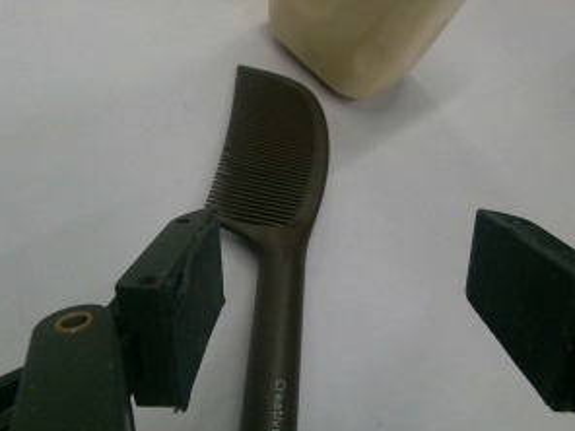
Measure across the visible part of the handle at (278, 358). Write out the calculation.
Actual span ~ 1.8 cm
Endpoints: (250, 357), (300, 360)
Span in pixels = sqrt((300 - 250)**2 + (360 - 357)**2) = 50 px
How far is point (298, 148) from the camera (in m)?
0.208
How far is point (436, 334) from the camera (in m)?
0.192
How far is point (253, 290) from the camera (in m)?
0.171
